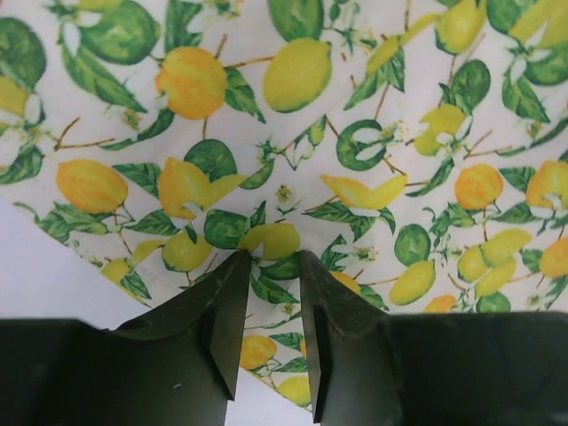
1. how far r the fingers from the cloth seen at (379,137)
6.5 cm
